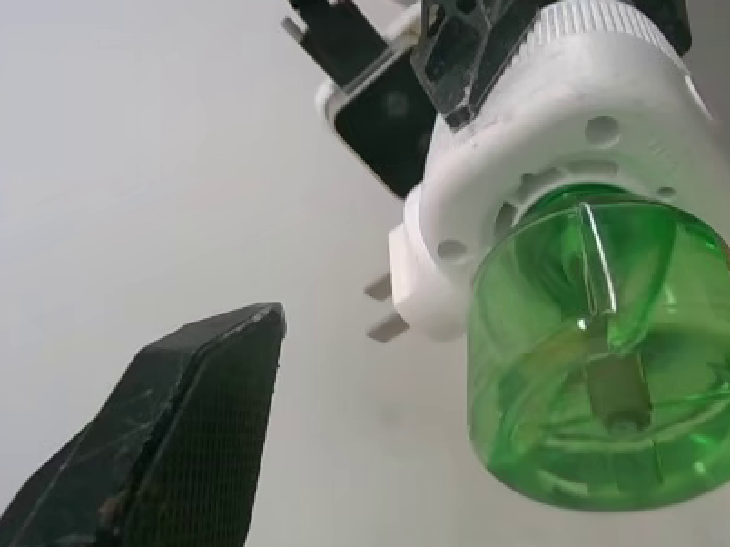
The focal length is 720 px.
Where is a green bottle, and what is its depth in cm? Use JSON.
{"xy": [629, 387], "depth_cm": 9.6}
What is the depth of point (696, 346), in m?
0.093
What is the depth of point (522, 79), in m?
0.119
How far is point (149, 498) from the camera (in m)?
0.062
